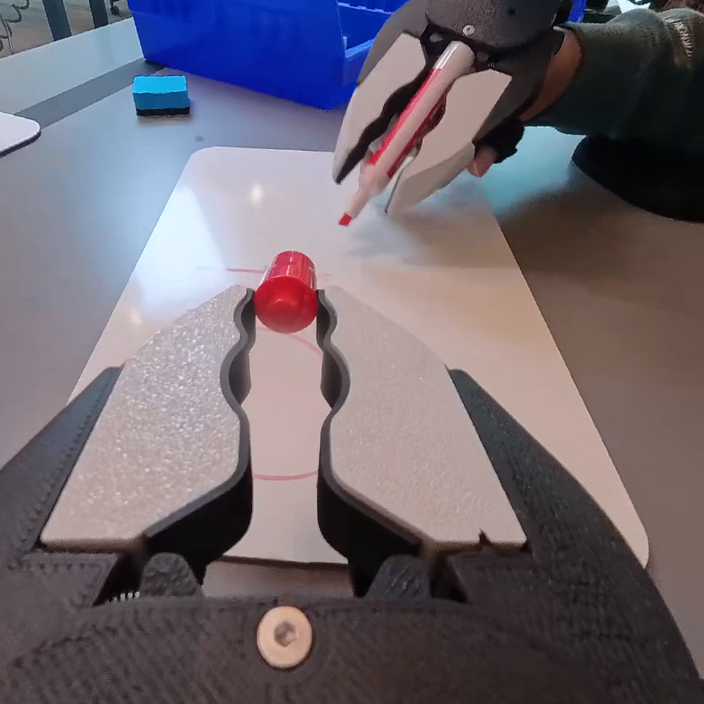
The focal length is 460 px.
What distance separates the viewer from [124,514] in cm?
6.4

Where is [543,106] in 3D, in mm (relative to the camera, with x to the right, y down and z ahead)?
(123, -165, 316)

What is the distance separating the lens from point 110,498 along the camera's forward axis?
0.07 meters

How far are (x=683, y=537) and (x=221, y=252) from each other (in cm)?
25.2

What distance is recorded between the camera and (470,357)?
0.24m

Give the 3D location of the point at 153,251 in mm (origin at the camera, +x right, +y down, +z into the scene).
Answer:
(-124, -62, 264)

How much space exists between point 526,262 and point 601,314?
5.3 centimetres

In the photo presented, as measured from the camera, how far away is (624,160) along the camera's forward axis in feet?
1.25

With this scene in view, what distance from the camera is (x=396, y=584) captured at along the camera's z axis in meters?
0.06

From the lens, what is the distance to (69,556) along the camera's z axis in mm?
58

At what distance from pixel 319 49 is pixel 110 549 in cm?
45.8

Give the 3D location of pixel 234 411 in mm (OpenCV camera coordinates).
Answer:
(-22, 11, 82)

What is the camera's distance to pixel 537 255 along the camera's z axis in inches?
12.15

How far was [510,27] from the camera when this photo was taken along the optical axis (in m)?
0.25

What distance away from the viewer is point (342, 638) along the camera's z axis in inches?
2.06

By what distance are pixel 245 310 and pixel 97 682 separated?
0.273 ft

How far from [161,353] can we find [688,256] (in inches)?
13.86
